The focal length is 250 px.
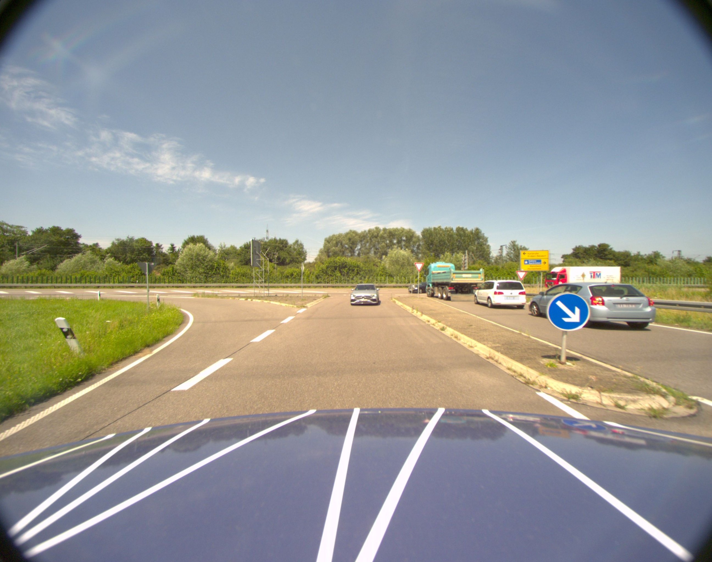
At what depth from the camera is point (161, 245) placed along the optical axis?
232ft

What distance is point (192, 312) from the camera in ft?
48.3

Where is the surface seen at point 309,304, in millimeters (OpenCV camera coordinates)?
(-3326, 1413, 17258)

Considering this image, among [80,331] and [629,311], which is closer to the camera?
[629,311]

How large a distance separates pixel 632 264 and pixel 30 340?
393 feet

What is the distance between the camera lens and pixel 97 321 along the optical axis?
11702 mm

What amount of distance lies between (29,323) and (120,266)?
4191 centimetres

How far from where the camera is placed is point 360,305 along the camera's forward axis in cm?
1838

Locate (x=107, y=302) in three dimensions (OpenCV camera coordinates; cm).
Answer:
(-1931, 146, 1930)

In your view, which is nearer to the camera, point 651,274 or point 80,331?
point 80,331

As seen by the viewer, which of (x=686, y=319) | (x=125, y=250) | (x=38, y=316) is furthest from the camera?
(x=125, y=250)

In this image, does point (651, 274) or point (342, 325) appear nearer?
point (342, 325)

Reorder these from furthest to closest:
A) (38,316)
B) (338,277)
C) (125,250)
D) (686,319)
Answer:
(125,250) → (338,277) → (38,316) → (686,319)

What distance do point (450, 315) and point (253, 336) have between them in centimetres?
805

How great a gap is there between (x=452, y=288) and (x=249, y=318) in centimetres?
1480

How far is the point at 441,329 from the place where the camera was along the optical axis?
7835 mm

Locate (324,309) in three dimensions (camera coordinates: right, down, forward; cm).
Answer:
(-195, 152, 1465)

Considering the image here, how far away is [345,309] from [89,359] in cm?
1057

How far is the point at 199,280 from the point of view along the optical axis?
135ft

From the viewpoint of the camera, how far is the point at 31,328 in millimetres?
11185

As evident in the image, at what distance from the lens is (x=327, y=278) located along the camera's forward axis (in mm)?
43198

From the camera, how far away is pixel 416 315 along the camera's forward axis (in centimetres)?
1156

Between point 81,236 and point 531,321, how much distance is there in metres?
106
